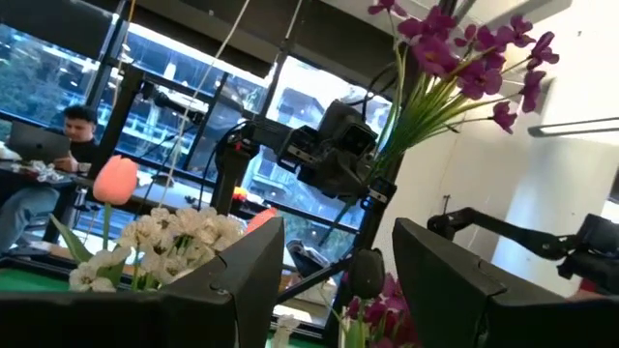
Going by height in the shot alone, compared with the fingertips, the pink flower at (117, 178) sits higher.
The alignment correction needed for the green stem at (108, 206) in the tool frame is 206 millimetres to the left and 72 millimetres down.
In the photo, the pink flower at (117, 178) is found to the left of the gripper.
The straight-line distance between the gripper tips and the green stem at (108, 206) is 278 millimetres.
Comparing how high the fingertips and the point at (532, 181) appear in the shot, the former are lower.
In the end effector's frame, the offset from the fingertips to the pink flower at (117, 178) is 197 millimetres to the left, 47 millimetres down and 181 millimetres forward.
